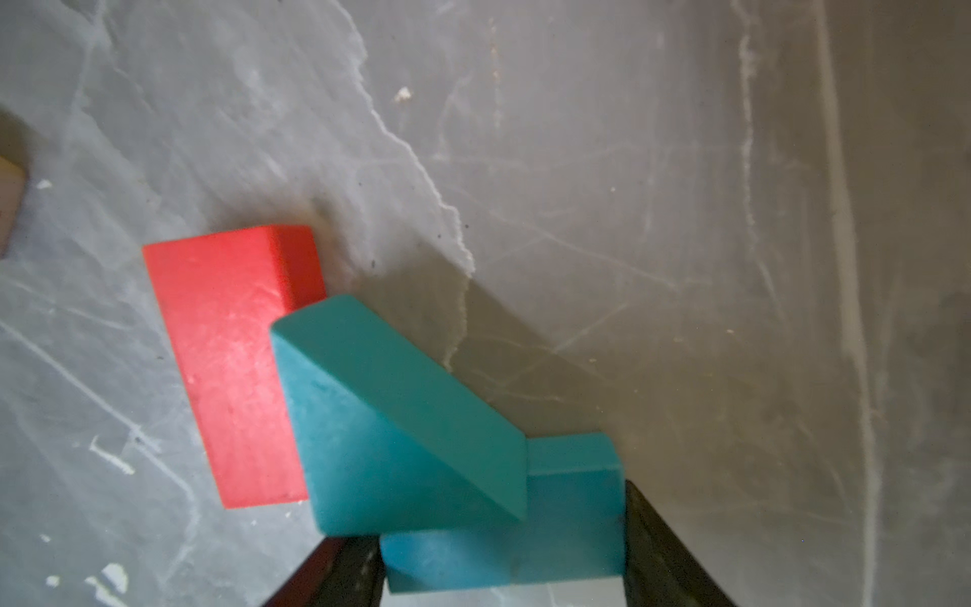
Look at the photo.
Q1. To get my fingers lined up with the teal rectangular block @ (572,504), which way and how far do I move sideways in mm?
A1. Right: 18 mm

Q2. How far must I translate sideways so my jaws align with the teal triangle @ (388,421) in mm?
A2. Left: 19 mm

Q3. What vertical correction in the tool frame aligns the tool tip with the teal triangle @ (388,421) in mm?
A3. Up: 43 mm

